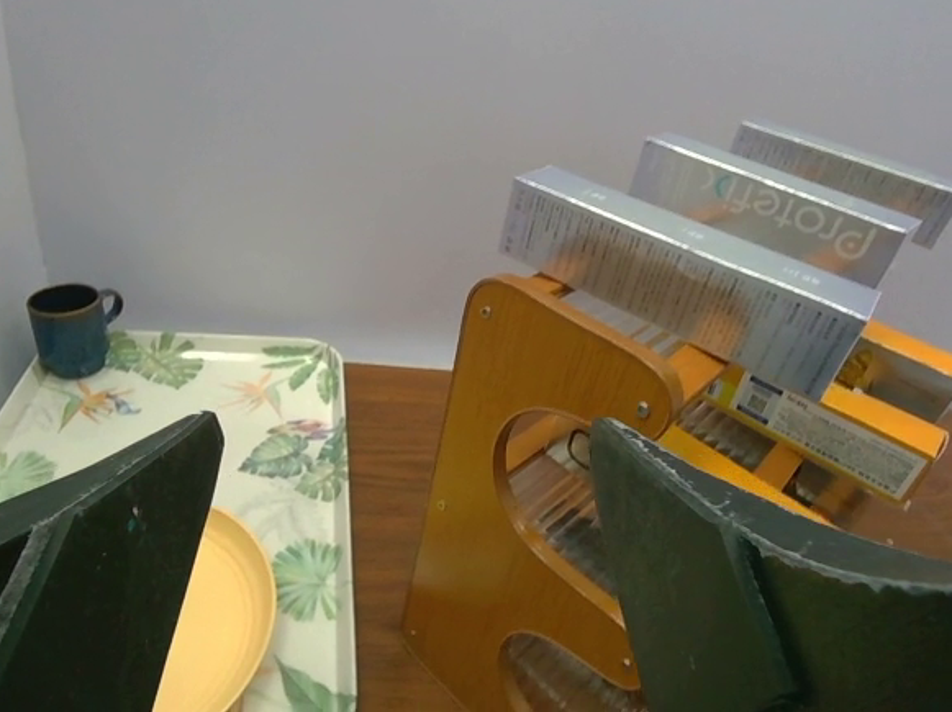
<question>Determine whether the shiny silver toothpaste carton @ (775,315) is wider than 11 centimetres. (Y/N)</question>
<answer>N</answer>
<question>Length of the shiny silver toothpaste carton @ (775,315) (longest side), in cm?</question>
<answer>16.6</answer>
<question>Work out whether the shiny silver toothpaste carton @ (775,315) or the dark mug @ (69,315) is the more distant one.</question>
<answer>dark mug</answer>
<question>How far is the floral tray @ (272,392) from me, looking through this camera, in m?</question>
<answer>0.662</answer>
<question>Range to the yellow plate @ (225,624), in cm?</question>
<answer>43.8</answer>
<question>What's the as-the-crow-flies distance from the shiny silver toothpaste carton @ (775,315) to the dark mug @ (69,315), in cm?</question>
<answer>58.5</answer>
